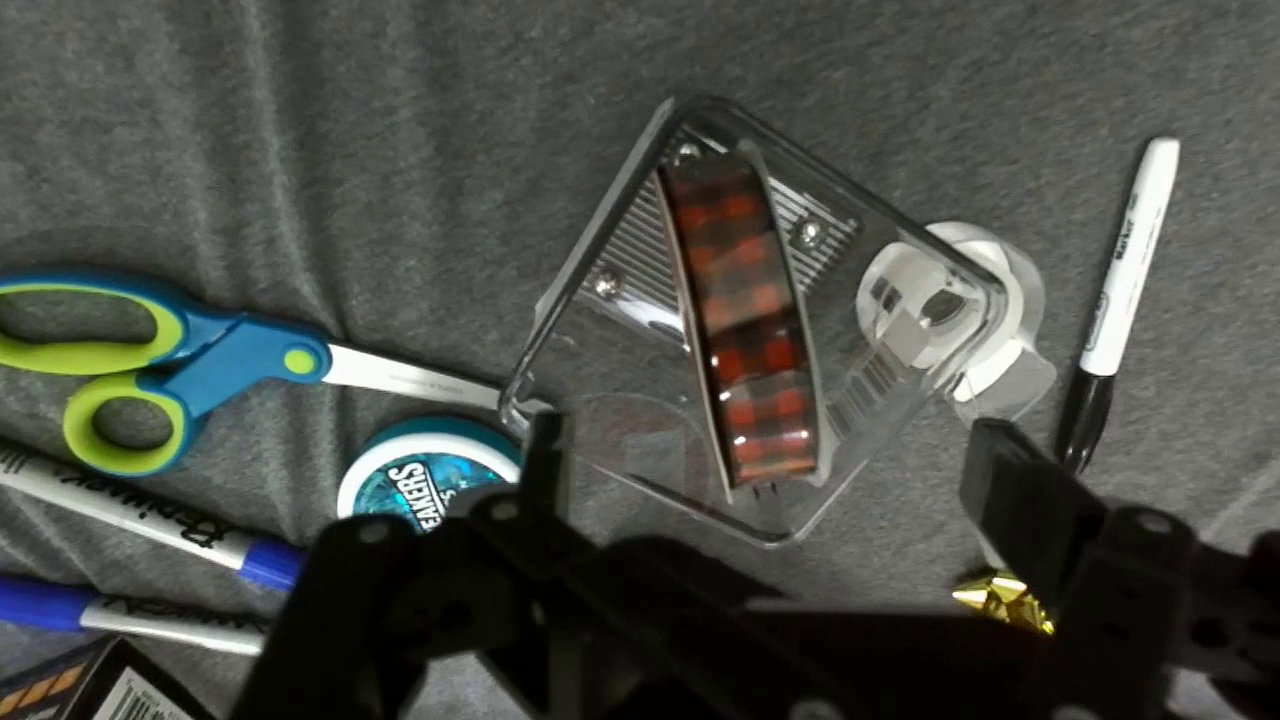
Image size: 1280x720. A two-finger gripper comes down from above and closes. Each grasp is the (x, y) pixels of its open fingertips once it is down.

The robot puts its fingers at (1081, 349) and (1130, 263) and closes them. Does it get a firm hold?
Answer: No

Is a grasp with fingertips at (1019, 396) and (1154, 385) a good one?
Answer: No

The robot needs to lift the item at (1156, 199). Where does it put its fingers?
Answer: [[1060, 320], [1144, 312]]

